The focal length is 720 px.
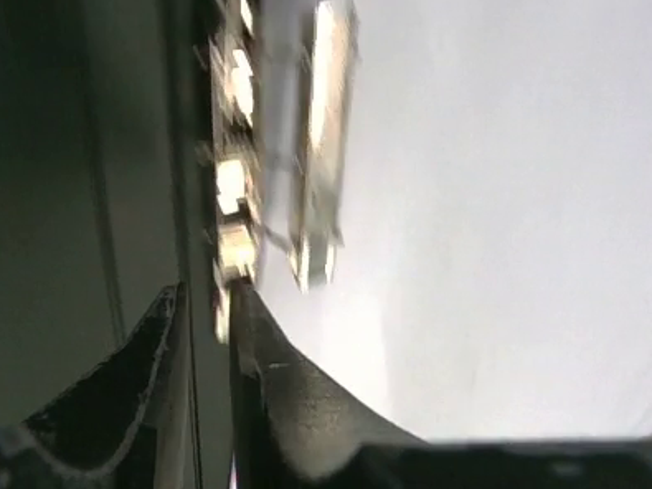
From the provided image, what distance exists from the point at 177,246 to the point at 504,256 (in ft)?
0.360

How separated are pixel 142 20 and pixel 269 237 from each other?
7.1 cm

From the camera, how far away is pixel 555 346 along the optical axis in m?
0.282

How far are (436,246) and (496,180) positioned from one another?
0.026m

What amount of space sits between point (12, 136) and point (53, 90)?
15 millimetres

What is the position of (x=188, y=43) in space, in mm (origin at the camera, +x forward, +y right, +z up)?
(158, -31, 46)

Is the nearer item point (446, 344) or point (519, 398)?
point (446, 344)

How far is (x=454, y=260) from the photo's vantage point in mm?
233

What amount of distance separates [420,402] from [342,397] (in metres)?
0.185

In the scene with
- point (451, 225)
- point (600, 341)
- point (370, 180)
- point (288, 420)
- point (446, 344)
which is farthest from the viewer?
point (600, 341)

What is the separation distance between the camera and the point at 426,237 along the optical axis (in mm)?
223

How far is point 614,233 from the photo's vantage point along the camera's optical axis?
10.11 inches

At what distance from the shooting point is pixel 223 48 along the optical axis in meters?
0.162

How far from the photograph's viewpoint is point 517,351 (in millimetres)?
275

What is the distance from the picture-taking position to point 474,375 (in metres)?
0.273

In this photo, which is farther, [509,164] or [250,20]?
[509,164]

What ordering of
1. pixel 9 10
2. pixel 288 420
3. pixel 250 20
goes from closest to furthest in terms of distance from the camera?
pixel 288 420, pixel 9 10, pixel 250 20

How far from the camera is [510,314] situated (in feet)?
0.856

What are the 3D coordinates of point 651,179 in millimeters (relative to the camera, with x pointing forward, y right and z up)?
(247, 103, 22)

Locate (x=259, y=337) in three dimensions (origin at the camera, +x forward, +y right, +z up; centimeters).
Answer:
(11.2, -1.1, -1.4)

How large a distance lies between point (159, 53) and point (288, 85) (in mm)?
33

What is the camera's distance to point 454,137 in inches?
8.06

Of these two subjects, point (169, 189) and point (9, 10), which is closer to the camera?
point (9, 10)
